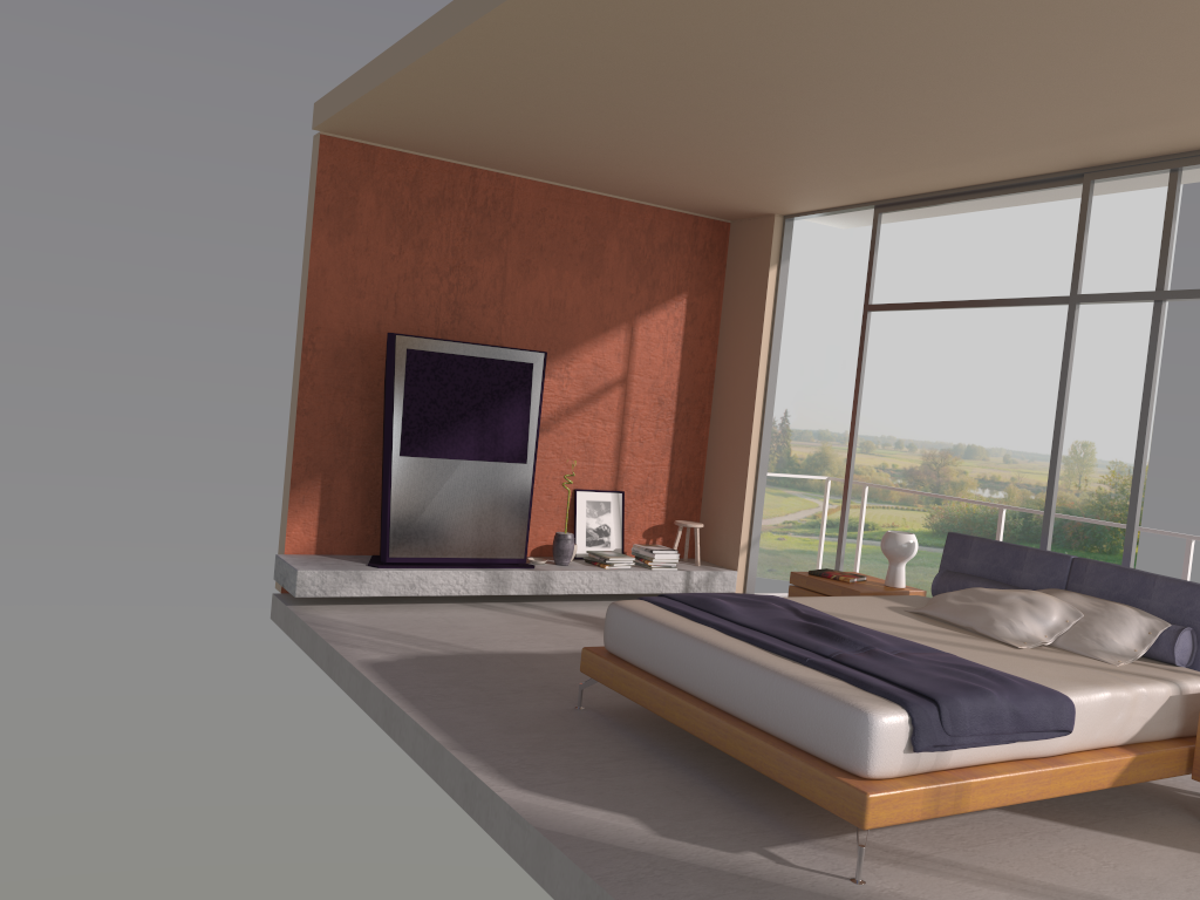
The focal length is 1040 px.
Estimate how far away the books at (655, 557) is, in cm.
825.4
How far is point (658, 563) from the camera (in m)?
8.22
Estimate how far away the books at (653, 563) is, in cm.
826.1
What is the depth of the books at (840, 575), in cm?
661.1
